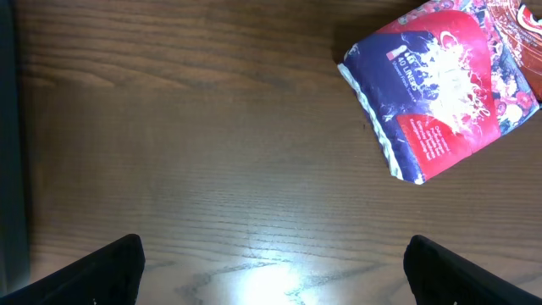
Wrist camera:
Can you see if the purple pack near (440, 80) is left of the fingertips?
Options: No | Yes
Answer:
No
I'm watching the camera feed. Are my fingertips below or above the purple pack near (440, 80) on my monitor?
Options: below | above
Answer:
below
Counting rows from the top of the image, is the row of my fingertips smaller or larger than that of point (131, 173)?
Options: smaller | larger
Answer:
larger
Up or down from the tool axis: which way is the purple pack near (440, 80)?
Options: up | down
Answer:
up
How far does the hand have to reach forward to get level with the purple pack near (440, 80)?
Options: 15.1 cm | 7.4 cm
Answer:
15.1 cm
